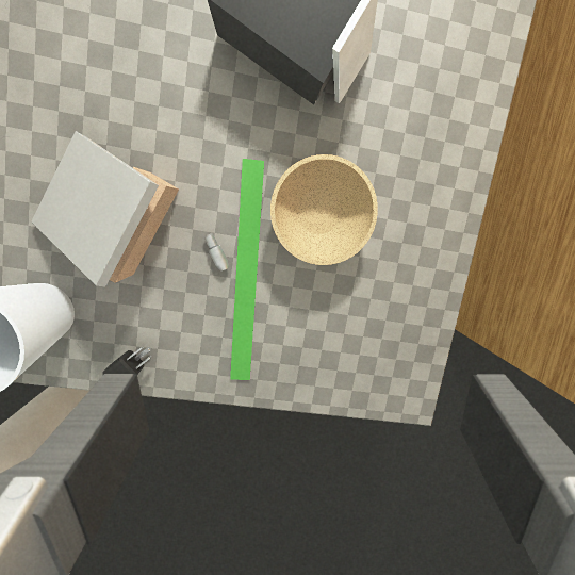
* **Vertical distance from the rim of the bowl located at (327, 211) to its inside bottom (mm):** 38
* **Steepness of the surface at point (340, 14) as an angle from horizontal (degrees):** 0
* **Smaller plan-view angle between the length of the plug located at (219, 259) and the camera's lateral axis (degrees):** 66
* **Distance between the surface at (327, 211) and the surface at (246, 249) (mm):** 93
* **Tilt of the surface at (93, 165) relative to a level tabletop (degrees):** 36
